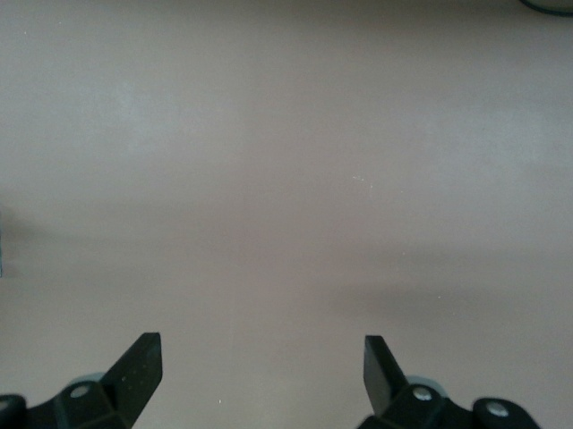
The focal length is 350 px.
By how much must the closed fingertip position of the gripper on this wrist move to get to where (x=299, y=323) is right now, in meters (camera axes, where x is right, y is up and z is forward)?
(0.029, -0.127, 0.433)

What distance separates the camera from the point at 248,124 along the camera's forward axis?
1.816 ft

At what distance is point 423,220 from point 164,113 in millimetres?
456

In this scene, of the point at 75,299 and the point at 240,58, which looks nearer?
the point at 240,58

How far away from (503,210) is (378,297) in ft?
0.838

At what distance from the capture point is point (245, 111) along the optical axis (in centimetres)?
55.1

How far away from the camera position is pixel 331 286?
23.18 inches

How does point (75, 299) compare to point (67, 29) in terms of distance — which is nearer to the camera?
point (67, 29)

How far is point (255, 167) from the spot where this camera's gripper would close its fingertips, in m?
0.424

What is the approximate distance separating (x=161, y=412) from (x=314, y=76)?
63.6cm

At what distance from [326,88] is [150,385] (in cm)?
50.4

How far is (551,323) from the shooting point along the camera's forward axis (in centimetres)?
60.1

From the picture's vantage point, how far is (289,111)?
1.810 feet

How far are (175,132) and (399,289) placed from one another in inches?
17.90

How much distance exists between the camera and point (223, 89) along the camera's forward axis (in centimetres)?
54.6

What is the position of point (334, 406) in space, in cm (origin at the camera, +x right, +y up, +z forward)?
(8.2, -34.2, 61.7)

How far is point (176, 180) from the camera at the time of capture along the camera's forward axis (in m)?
0.563

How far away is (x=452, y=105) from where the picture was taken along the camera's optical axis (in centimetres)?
55.4

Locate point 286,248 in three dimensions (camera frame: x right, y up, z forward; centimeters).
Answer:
(-0.3, -5.4, 57.9)

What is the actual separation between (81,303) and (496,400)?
648 mm

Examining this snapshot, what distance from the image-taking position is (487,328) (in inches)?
23.69

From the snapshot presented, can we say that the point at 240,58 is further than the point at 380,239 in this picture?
No

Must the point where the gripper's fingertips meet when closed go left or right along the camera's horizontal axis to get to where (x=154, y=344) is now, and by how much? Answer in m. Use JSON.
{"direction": "left", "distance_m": 0.046}

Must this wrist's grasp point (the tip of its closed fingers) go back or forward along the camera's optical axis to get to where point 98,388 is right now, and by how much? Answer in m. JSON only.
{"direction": "back", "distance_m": 0.052}

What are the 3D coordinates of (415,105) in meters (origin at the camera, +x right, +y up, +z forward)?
(0.204, 0.178, 0.553)
